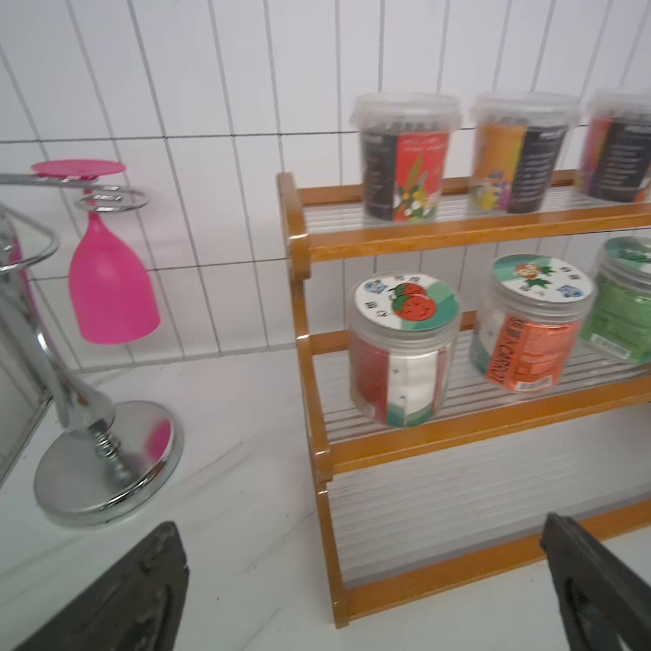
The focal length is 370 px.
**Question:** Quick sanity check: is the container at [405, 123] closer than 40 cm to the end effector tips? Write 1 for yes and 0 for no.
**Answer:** 1

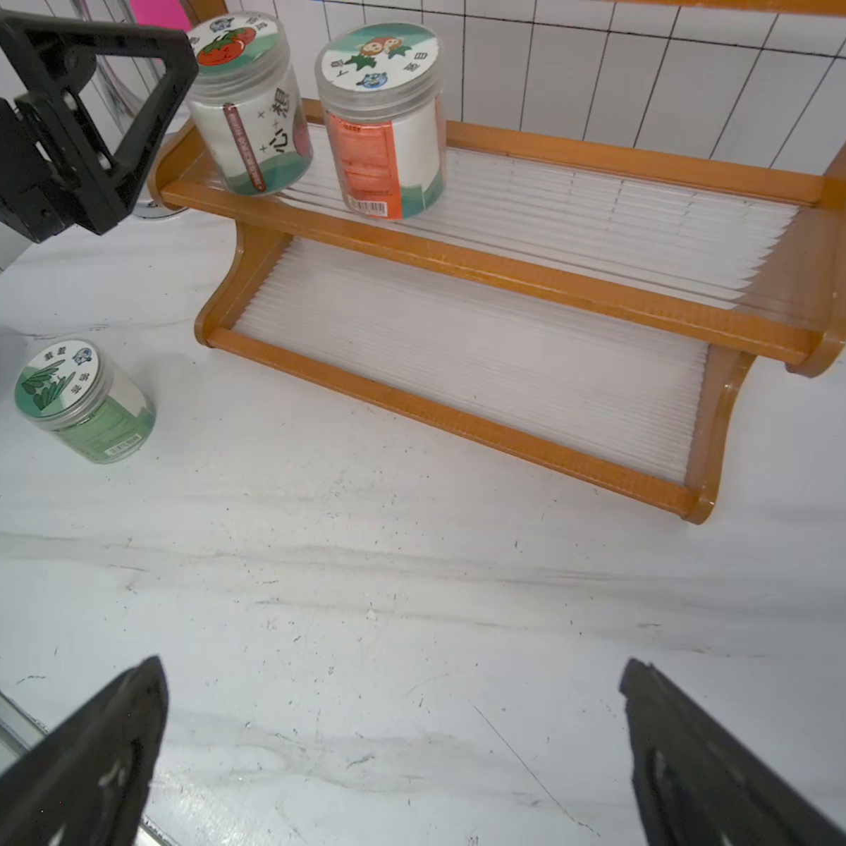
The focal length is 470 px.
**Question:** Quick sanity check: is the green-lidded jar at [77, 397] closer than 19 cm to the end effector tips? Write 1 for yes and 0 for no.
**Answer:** 0

